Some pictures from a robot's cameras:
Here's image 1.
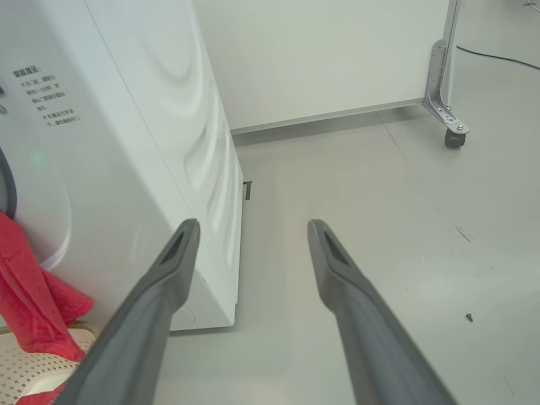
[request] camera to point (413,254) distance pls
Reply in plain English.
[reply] About 54.7 centimetres.
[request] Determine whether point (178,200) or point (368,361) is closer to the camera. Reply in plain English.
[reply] Should be point (368,361).
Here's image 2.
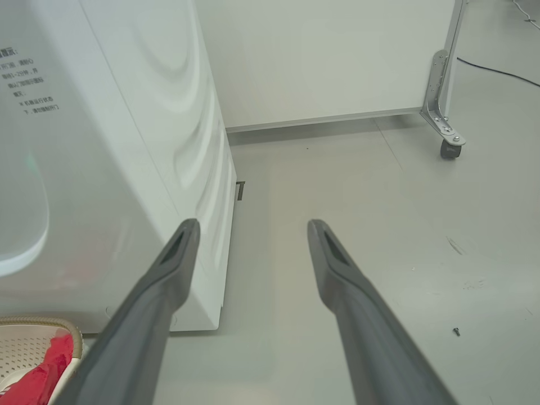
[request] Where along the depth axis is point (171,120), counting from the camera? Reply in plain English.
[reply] 31.9 centimetres or so.
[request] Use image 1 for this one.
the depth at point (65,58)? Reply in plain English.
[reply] About 16.5 centimetres from the camera.
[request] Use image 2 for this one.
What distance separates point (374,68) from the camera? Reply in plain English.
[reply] Maybe 73.9 centimetres.
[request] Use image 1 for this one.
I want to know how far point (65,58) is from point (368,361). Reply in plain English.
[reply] Best guess: 22.7 centimetres.
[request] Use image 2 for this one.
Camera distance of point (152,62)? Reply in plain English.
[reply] Somewhere near 28.1 centimetres.
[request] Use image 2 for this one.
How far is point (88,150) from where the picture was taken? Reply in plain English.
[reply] 19.9 centimetres from the camera.
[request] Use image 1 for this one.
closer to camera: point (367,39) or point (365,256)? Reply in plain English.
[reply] It looks like point (365,256) is nearer.
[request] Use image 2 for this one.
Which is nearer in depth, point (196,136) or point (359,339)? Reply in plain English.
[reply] Point (359,339), I think.
